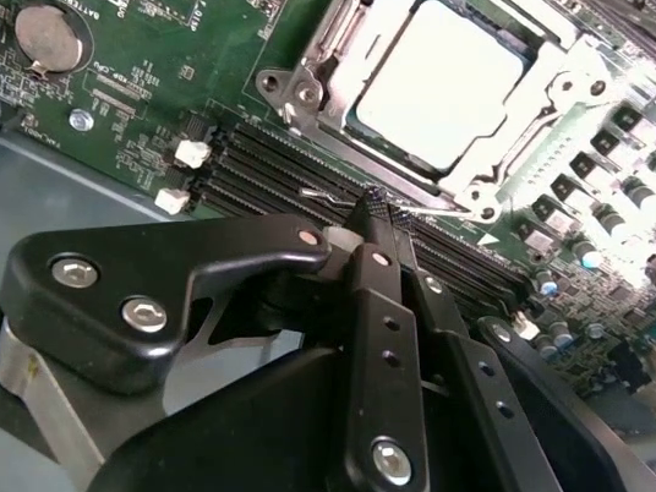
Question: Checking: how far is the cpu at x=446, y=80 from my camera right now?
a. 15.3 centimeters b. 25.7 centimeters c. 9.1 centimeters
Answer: a

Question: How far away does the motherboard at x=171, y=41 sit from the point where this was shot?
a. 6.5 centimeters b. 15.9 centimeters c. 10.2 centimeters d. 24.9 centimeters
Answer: b

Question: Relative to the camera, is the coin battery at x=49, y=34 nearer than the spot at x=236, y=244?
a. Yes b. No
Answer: b

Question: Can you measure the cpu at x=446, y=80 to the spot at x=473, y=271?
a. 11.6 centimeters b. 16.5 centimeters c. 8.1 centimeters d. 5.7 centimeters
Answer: c

